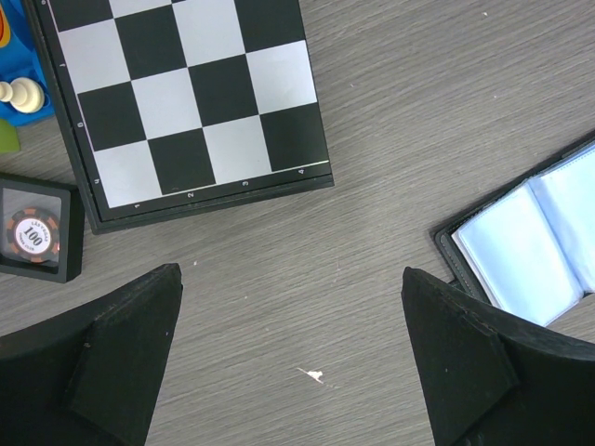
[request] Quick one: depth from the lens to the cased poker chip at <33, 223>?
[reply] 28.9 cm
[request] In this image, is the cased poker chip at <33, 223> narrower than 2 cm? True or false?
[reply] false
